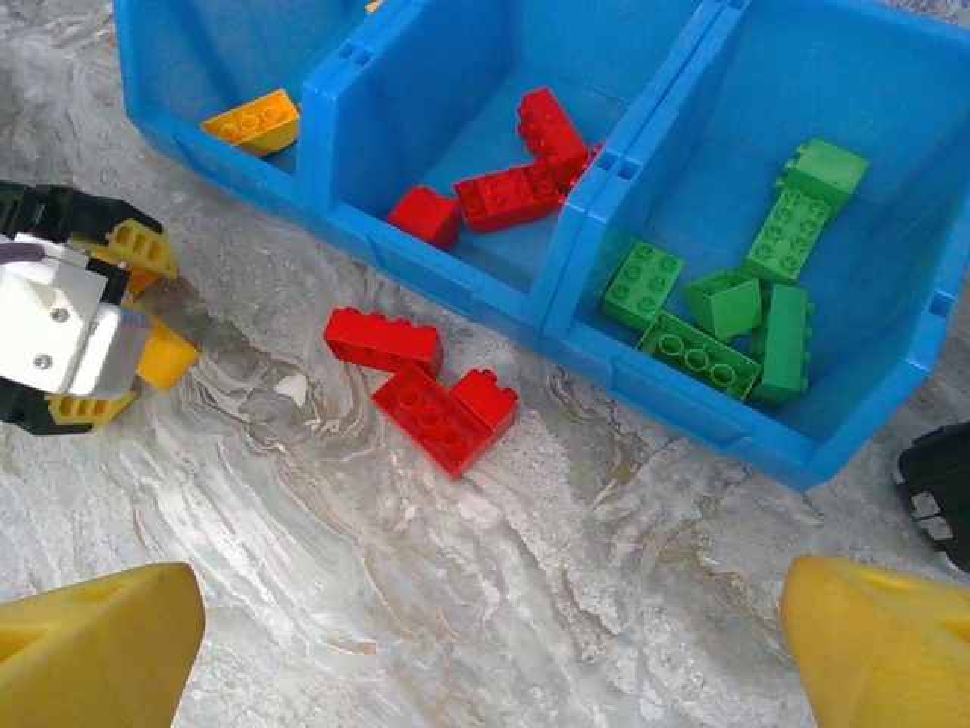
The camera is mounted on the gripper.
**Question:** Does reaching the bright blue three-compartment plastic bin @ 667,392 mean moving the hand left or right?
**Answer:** Right.

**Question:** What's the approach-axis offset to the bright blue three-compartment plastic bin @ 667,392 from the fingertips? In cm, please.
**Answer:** 18.6 cm.

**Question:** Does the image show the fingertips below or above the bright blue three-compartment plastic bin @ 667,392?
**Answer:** Below.

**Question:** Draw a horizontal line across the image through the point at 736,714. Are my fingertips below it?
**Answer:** No.

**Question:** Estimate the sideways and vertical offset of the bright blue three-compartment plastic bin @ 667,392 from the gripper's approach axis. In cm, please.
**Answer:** 8.8 cm right, then 6.3 cm down.

